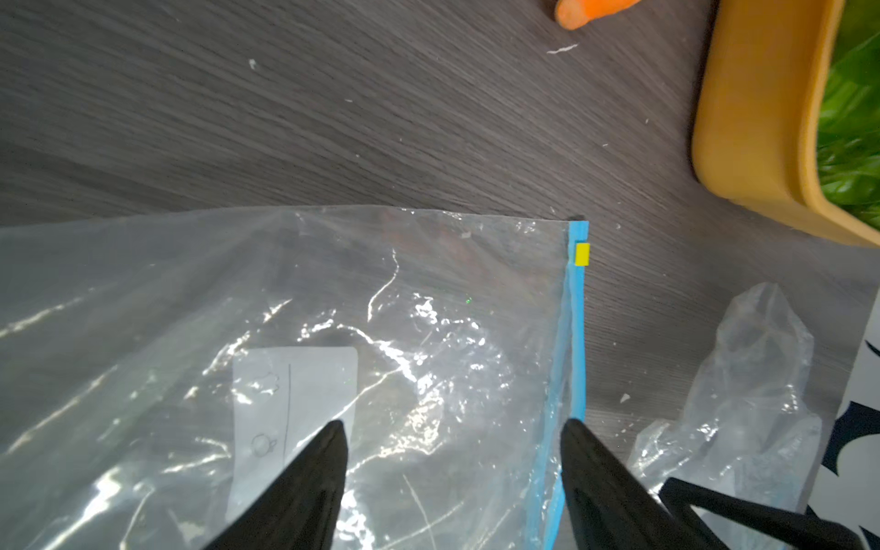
- To get my fingers lined up with the yellow tray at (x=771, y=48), which way and how far do I move sideways, in mm? Number only. Use signs: + is right.
= 191
- From the wrist camera's point of view, how high or low is the yellow tray relative to the gripper's aim, in mm? Number only. Count down as positive.
= -113
- For alignment with the white label at (x=294, y=386), what lateral step should the arm take, in mm? Number only. Use signs: + is right.
= -71
- I need the approach-axis distance from the fingertips to the yellow tray. Use mm. Number only.
= 153
